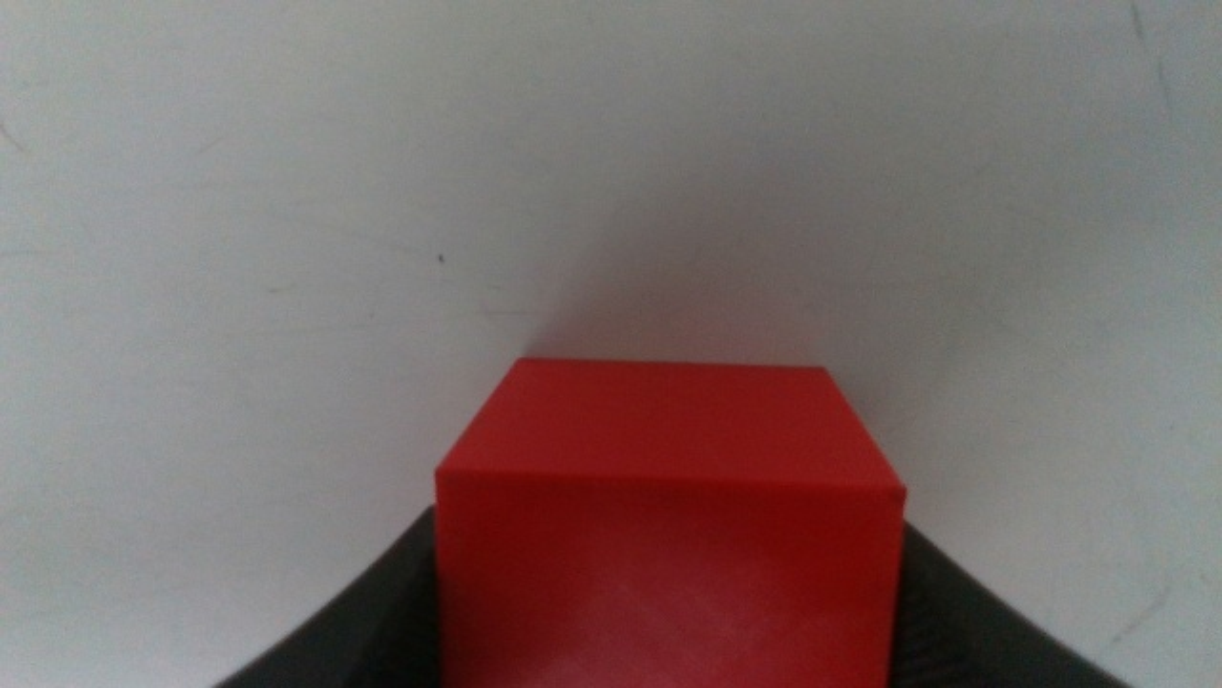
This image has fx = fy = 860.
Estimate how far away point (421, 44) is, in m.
0.132
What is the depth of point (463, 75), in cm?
13.3
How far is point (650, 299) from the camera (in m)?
0.137
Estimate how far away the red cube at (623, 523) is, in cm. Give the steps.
Real size: about 5.0 cm
Endpoints: (436, 523), (902, 523)
Size in pixels = 902 - 436 = 466 px
Depth = focal length * real size / size in pixels = 860 * 5.0 / 466 = 9.2 cm
